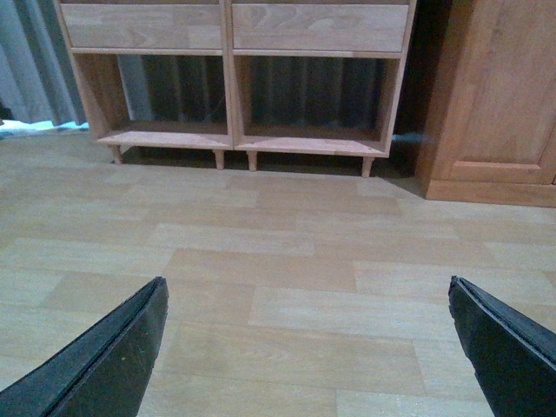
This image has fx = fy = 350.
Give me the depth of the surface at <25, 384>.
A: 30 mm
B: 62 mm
B
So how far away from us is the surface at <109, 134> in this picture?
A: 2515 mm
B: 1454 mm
B
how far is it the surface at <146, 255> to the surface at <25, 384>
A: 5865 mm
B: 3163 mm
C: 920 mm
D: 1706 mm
C
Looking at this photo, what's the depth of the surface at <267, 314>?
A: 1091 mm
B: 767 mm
B
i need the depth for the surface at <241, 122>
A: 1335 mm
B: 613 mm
A
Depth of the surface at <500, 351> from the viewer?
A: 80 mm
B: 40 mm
A
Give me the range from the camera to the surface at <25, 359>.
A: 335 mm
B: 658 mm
B
